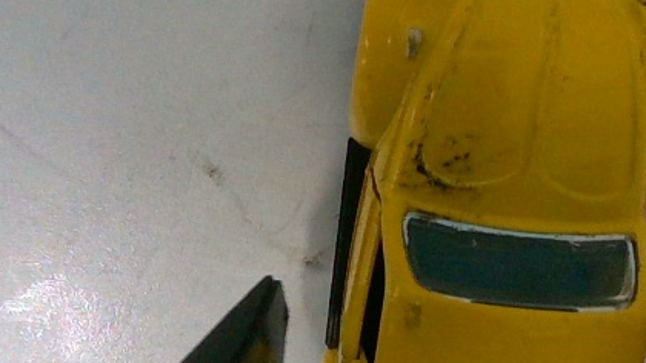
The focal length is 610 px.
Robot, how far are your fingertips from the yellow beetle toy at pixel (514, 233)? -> ~0.9 in
